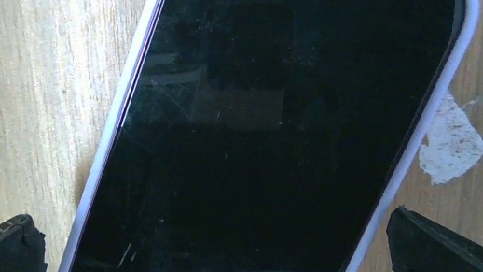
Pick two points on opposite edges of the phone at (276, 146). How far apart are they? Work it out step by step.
Real size ≈ 8.1 cm
Edge pixels: (116, 93), (398, 187)
Size in pixels = √((398 − 116)² + (187 − 93)²) = 297 px
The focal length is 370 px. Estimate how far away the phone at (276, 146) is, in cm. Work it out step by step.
Distance from the camera = focal length × real size ÷ size in pixels = 370 × 8.1 ÷ 297 = 10.1 cm
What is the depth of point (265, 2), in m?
0.093
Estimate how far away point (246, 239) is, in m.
0.104
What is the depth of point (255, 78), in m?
0.096
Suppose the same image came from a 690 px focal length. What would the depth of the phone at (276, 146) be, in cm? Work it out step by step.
Distance from the camera = focal length × real size ÷ size in pixels = 690 × 8.1 ÷ 297 = 18.8 cm
